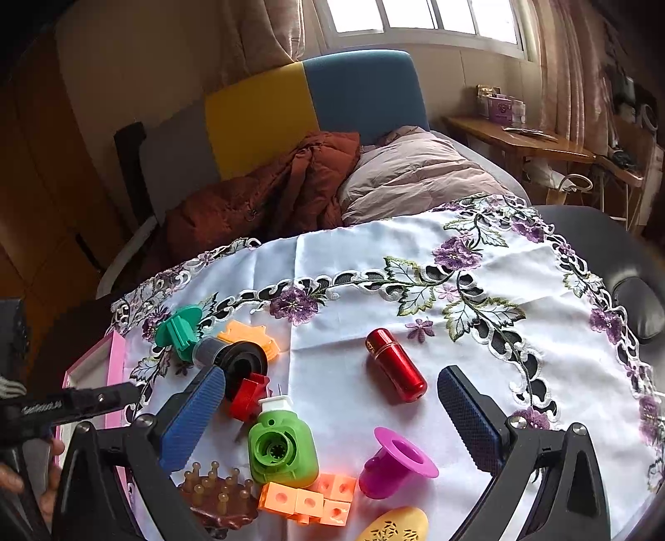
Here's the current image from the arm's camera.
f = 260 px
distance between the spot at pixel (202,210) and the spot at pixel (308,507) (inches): 29.7
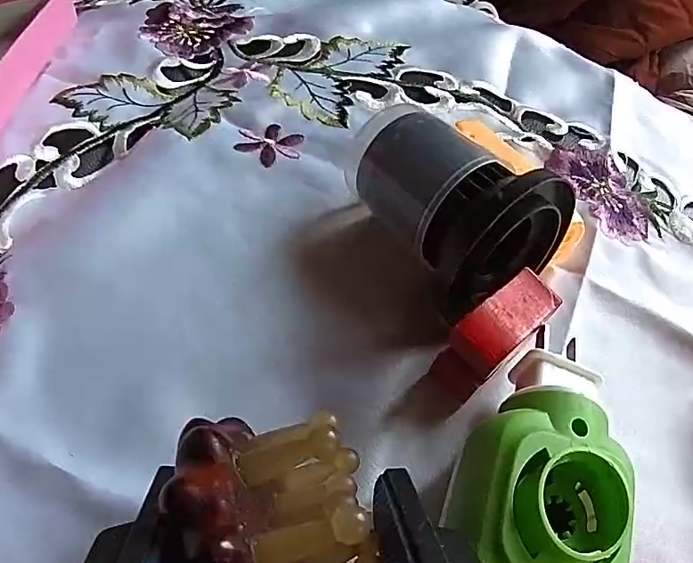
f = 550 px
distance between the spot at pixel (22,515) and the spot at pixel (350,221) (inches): 5.7
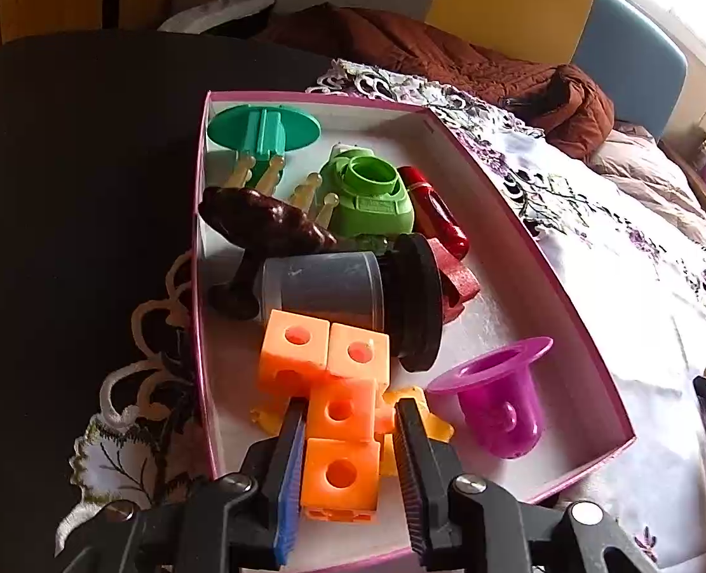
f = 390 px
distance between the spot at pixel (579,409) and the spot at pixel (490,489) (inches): 5.8
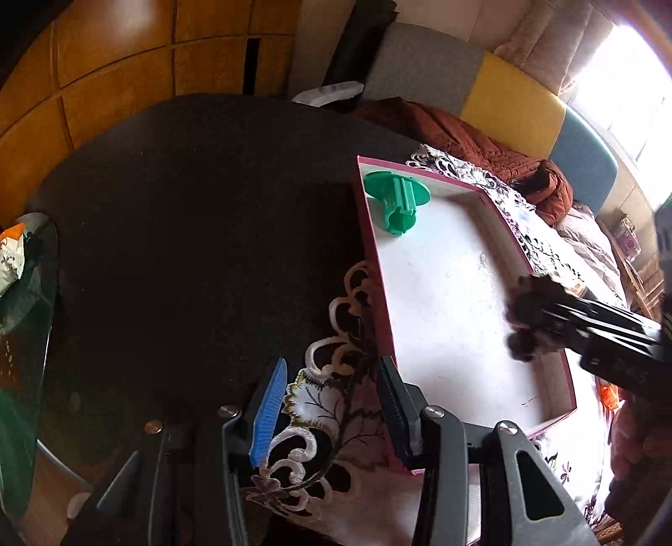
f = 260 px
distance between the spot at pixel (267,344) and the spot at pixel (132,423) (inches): 4.4
